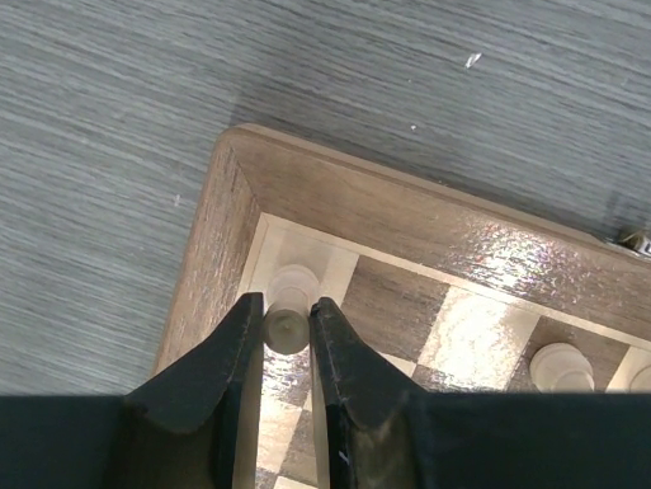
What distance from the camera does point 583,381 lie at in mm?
170

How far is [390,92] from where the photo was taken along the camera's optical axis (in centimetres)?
18.5

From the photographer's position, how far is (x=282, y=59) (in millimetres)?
184

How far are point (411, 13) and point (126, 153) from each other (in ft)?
0.360

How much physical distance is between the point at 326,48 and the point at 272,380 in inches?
4.48

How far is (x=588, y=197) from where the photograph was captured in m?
0.192

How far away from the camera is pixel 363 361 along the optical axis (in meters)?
0.095

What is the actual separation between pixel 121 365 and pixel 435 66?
0.543ft

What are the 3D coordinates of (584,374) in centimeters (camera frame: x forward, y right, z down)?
(17.0, 7.8, 3.9)

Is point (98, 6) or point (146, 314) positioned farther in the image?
point (146, 314)

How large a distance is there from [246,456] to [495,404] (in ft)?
0.229

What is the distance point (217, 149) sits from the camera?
169 mm

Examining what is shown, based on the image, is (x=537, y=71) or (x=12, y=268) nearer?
(x=537, y=71)

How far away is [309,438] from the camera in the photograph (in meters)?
0.196

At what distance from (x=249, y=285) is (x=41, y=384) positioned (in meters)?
0.114

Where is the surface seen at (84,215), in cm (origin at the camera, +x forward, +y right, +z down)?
(20.2, -9.1, -1.1)

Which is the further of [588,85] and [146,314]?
[146,314]

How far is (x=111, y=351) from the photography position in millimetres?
218

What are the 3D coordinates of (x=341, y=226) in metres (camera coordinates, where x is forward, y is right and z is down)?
(0.174, 0.005, -0.006)

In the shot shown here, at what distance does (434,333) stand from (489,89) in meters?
0.082

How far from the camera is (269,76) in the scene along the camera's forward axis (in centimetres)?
18.6
